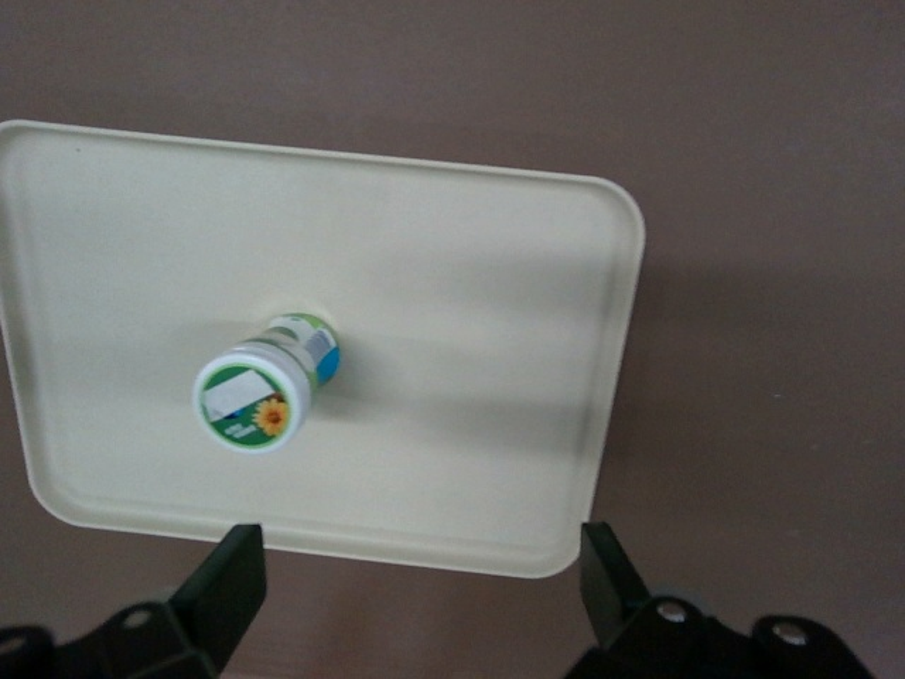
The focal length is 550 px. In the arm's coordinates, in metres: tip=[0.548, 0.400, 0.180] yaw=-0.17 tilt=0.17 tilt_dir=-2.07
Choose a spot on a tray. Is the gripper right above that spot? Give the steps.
Tray: pixel (467, 355)
Spot straight below the gripper: (461, 336)
Gap right in the picture: about 0.003 m
Gap up in the picture: about -0.013 m
Picture right, in the arm's axes = (cos(yaw), sin(yaw)) = (cos(-0.17), sin(-0.17)) = (0.986, -0.169)
Picture up, in the arm's axes = (-sin(yaw), cos(yaw)) = (0.169, 0.986)
Move = gap right * picture right + gap up * picture up = 0.003 * (0.986, -0.169) + (-0.013) * (0.169, 0.986) = (0.001, -0.013) m
Goal = tip + move = (0.548, 0.400) + (0.001, -0.013) = (0.549, 0.387) m
Distance to move = sqrt(0.001^2 + (-0.013)^2) = 0.013 m
Lined up (within 0.02 m)? 0.013 < 0.02, so yes
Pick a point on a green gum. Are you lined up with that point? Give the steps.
Green gum: pixel (263, 386)
Spot straight below the gripper: (461, 336)
Gap right in the picture: about -0.086 m
Gap up in the picture: about 0.005 m (as if seen from straight overhead; perspective puts the point's pixel below the landing spot)
Picture right, in the arm's axes = (cos(yaw), sin(yaw)) = (cos(-0.17), sin(-0.17)) = (0.986, -0.169)
Picture up, in the arm's axes = (-sin(yaw), cos(yaw)) = (0.169, 0.986)
Move = gap right * picture right + gap up * picture up = -0.086 * (0.986, -0.169) + 0.005 * (0.169, 0.986) = (-0.084, 0.019) m
Goal = tip + move = (0.548, 0.400) + (-0.084, 0.019) = (0.464, 0.419) m
Distance to move = sqrt((-0.084)^2 + 0.019^2) = 0.086 m
Lined up (within 0.02 m)? 0.086 >= 0.02, so no
